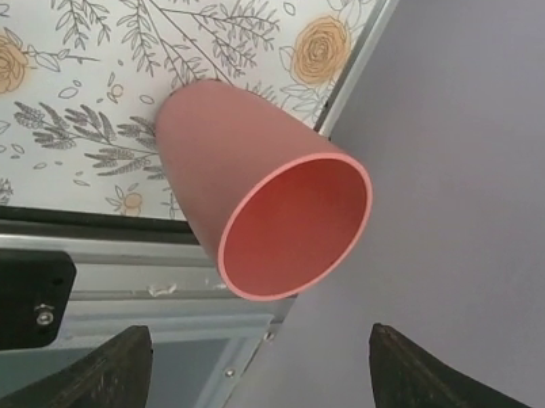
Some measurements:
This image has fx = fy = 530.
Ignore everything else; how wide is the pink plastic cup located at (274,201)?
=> Best guess: 0.068 metres.
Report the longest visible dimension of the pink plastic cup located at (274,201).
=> Probably 0.116 metres.
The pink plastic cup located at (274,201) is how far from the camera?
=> Close to 0.282 metres.
